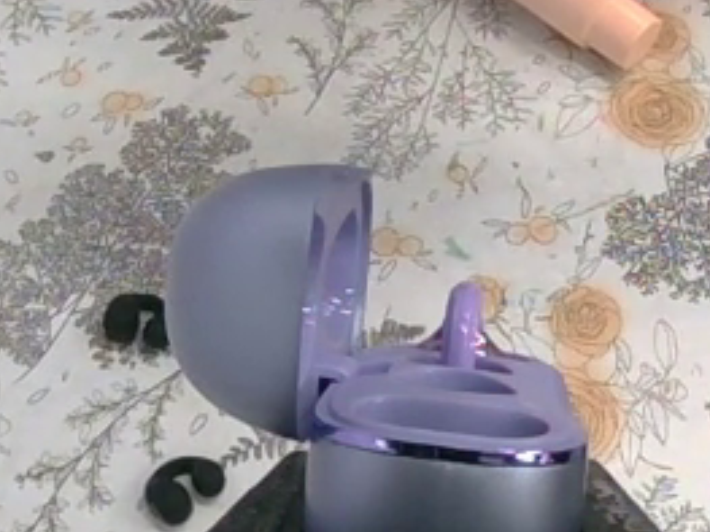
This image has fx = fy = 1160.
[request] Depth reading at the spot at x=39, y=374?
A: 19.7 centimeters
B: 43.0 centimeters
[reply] B
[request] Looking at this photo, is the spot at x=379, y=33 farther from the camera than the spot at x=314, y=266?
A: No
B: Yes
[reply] B
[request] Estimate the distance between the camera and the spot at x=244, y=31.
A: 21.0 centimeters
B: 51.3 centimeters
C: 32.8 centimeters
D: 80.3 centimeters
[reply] B
